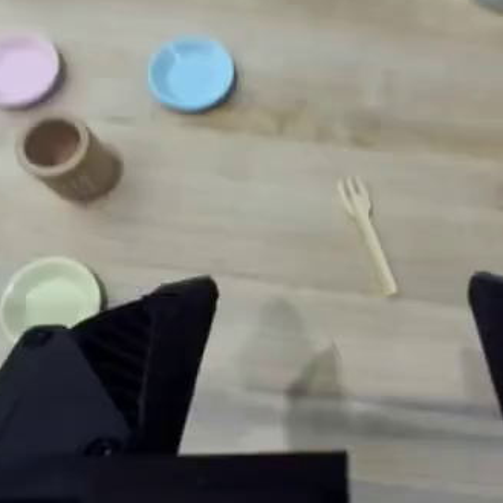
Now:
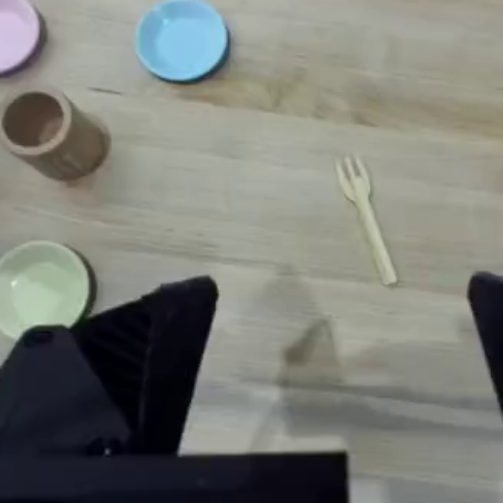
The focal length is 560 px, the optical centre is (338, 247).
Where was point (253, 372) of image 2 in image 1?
[258, 383]
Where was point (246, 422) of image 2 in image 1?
[250, 432]
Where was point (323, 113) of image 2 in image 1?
[324, 138]
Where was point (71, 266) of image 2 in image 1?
[83, 282]
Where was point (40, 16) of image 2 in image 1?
[60, 55]
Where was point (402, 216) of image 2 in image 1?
[402, 231]
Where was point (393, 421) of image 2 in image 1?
[397, 430]
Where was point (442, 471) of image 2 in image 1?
[448, 481]
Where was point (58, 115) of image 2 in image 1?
[76, 139]
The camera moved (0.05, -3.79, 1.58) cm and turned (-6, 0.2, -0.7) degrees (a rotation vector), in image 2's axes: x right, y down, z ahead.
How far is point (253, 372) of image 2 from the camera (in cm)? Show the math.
Match in image 1: (258, 383)
Lens distortion: small
With the camera's turn undone = (258, 383) rotated by (6, -0.2, 0.7) degrees = (256, 321)
Parallax in y = 321 - 372 = -51 px
Pixels from centre = 321 - 247 = 74 px
Depth = (focal length * move down - pixels from centre * move ahead) / parallax = (560 * (-3.79) - 74 * 1.58) / (-51) = (-2122.4 - 116.92) / (-51) = -2239.32 / (-51) = 43.9 cm
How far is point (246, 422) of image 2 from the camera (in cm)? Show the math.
Match in image 1: (250, 432)
Lens distortion: small
With the camera's turn undone = (250, 432) rotated by (6, -0.2, 0.7) degrees = (249, 368)
Parallax in y = 368 - 422 = -54 px
Pixels from centre = 368 - 247 = 121 px
Depth = (focal length * move down - pixels from centre * move ahead) / parallax = (560 * (-3.79) - 121 * 1.58) / (-54) = (-2122.4 - 191.18) / (-54) = -2313.58 / (-54) = 42.8 cm
